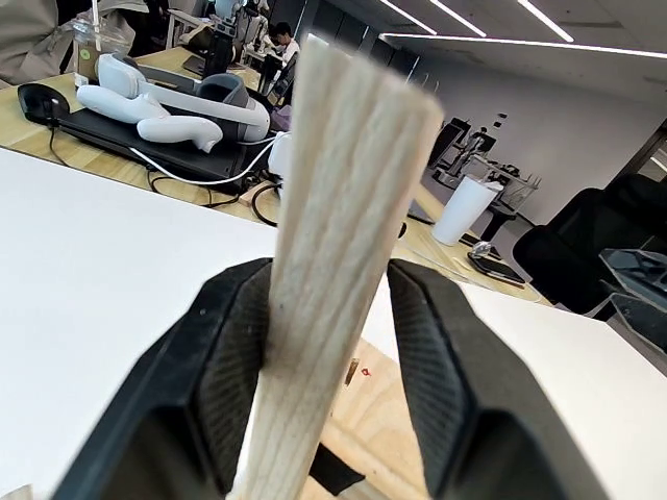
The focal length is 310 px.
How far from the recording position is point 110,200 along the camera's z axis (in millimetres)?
399

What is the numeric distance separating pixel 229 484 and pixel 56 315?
26.8cm

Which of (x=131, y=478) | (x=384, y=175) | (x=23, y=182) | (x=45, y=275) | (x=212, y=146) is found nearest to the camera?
(x=131, y=478)

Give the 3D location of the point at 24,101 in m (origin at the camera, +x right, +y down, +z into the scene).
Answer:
(-0.463, -0.235, 0.466)

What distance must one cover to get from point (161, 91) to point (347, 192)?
0.616 m

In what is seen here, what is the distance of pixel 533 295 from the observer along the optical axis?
2.712 ft

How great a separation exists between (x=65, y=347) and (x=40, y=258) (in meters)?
0.106

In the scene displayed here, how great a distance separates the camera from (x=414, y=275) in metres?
0.083

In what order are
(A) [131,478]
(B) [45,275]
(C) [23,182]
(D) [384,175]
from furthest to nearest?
(C) [23,182] → (B) [45,275] → (D) [384,175] → (A) [131,478]

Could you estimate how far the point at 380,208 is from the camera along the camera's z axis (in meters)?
0.072

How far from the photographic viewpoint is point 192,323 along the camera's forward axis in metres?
0.064

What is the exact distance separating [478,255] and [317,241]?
0.880m

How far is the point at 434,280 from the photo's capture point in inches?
3.16

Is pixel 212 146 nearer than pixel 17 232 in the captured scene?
No

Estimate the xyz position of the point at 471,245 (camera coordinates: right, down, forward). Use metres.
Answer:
(0.418, -0.038, 0.941)

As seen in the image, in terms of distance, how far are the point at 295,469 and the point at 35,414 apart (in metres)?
0.195

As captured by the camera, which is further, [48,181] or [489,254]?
[489,254]

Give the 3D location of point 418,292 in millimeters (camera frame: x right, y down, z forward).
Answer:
(21, 8, 76)

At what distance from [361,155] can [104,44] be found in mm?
781

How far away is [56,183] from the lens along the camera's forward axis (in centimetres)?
37.9

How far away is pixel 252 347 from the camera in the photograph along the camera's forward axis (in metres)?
0.078

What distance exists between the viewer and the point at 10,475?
0.166 m

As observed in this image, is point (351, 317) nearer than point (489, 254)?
Yes
